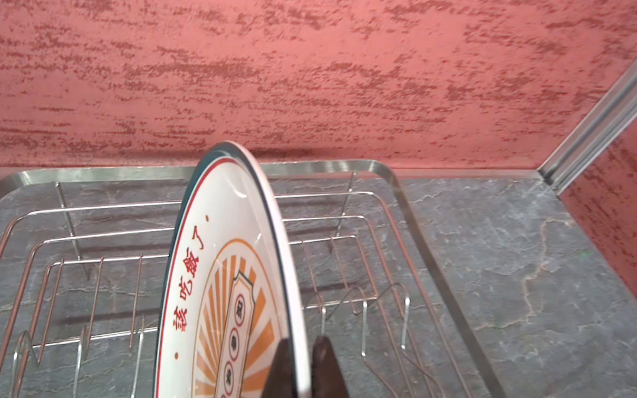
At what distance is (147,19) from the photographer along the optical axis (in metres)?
0.286

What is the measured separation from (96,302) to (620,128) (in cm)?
66.6

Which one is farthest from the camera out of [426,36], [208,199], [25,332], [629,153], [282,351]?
[629,153]

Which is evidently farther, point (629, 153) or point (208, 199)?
point (629, 153)

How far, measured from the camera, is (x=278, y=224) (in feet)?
0.317

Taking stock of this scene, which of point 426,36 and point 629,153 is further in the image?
point 629,153

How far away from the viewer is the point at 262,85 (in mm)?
362

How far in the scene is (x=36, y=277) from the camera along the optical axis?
30.7 centimetres

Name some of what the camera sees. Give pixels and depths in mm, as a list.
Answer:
- standing plate (225,290): 163 mm

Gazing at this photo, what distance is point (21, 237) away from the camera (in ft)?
1.059

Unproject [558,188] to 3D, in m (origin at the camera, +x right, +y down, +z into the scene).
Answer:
(0.383, -0.020, 0.596)

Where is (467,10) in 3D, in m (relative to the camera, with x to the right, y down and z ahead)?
(0.148, -0.178, 0.348)

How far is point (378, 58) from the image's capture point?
367mm

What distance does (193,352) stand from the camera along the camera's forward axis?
195mm

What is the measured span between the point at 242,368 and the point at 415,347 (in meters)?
0.249

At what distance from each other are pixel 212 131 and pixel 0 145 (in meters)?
0.223

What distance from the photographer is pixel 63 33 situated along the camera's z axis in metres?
0.281

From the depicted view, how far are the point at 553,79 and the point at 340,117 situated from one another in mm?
275
